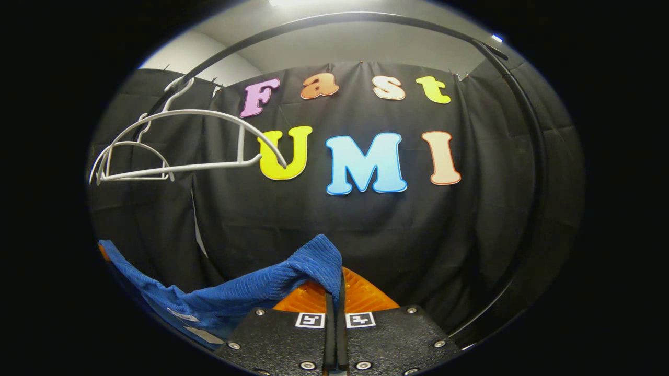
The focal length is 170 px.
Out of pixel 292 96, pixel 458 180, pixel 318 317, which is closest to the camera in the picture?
pixel 318 317

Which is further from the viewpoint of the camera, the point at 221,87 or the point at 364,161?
the point at 221,87

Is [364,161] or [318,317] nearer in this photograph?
[318,317]

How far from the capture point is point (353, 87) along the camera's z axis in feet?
2.744

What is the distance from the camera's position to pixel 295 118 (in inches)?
34.39

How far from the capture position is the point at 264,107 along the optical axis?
89.0cm

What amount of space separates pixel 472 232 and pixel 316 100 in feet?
3.991

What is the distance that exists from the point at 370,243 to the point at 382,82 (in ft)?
3.464

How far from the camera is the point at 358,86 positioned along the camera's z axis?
831mm

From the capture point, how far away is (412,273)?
0.729 meters

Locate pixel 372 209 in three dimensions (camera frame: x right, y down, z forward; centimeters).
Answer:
(17.1, 9.0, 75.9)

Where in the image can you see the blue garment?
[245, 292]

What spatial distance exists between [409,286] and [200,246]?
1.321m

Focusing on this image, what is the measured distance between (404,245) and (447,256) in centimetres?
29.9

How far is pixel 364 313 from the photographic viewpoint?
63 millimetres

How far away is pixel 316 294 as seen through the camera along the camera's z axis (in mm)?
90

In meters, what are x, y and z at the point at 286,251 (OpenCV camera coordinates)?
(-0.243, 0.336, 0.765)

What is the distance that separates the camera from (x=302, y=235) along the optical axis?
2.534 ft
